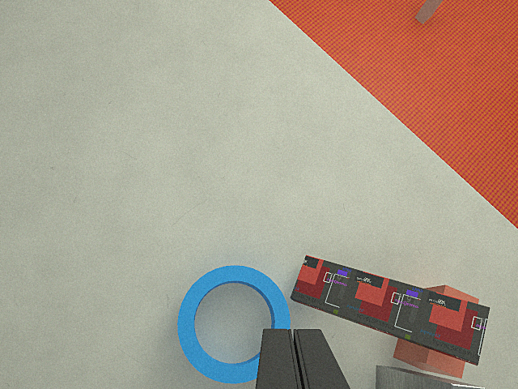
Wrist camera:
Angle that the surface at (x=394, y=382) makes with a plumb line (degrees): 0 deg
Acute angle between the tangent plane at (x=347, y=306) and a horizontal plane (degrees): 31 deg
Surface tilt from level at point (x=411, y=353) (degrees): 90 deg
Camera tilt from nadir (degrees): 18 deg
